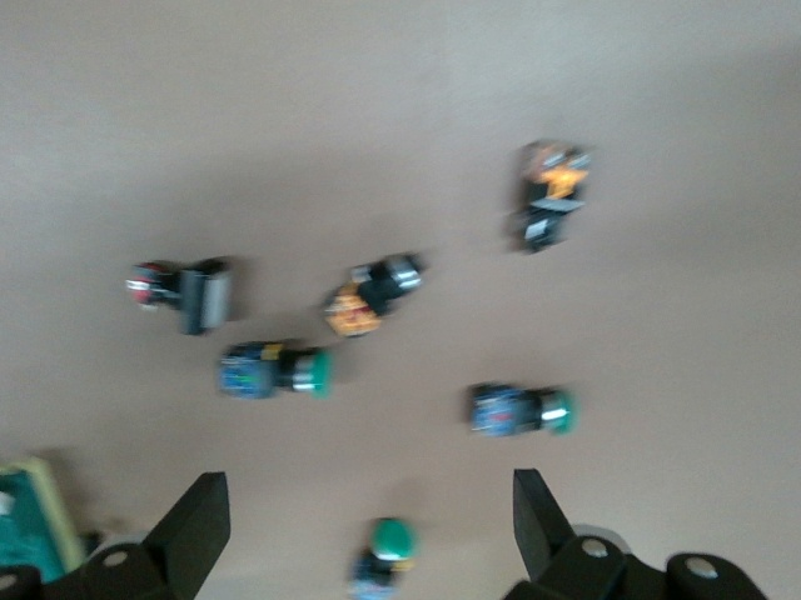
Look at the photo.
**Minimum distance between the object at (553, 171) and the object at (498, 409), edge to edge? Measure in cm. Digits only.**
11.5

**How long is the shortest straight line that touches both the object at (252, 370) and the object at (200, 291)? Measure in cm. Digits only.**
2.2

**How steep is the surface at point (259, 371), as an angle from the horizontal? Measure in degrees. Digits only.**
6

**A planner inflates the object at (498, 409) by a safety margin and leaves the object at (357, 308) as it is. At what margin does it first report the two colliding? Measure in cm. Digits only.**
10.1

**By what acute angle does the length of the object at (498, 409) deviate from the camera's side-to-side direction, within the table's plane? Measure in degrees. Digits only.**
0

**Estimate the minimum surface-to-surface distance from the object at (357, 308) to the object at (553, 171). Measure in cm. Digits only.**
7.4

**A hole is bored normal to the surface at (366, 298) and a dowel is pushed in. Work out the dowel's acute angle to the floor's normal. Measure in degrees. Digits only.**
1

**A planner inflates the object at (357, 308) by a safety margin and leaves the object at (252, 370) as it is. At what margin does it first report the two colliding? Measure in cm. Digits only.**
2.1

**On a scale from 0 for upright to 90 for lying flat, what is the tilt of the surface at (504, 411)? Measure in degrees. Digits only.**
78

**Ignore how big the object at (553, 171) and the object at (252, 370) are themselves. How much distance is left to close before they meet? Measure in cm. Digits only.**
16.6

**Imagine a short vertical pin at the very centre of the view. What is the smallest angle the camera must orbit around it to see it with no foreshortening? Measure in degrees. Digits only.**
70

